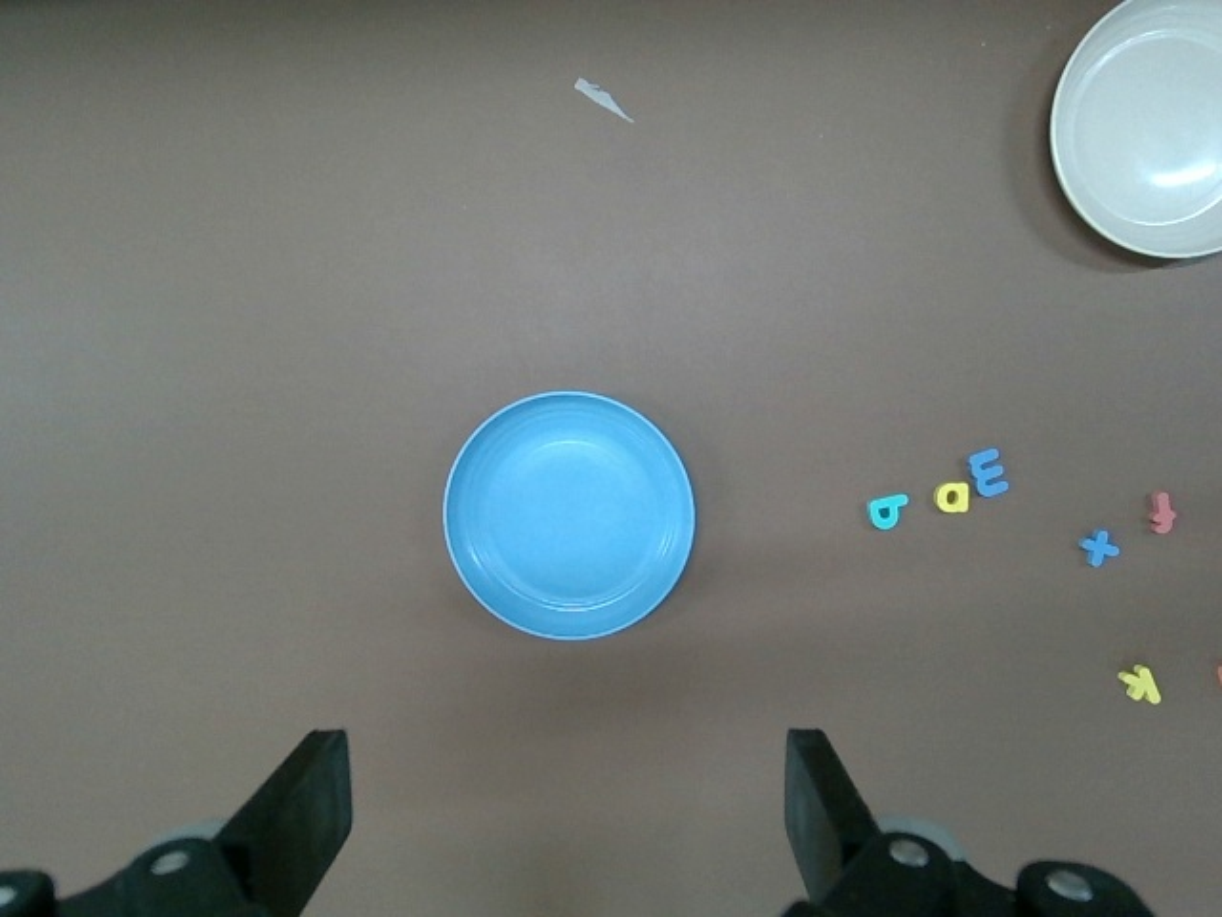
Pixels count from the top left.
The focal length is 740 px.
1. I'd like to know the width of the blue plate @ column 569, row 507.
0.195 m
